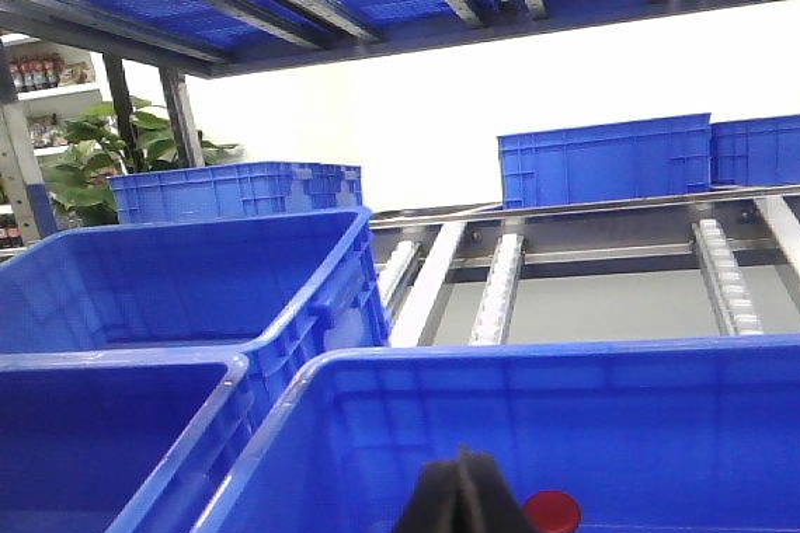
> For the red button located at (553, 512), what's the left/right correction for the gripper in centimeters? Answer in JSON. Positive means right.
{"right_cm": 6.6}
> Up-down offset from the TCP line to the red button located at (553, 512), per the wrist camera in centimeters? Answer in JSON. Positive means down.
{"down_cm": 20.6}
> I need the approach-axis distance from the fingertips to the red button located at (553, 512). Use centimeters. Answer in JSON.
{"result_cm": 28.4}
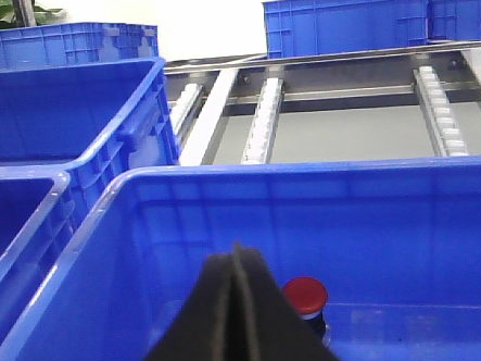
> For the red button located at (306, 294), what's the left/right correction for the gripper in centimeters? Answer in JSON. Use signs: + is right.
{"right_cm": 6.6}
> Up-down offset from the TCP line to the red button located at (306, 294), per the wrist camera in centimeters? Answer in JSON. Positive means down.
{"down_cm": 20.6}
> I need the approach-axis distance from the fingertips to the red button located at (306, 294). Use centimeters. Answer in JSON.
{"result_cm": 28.4}
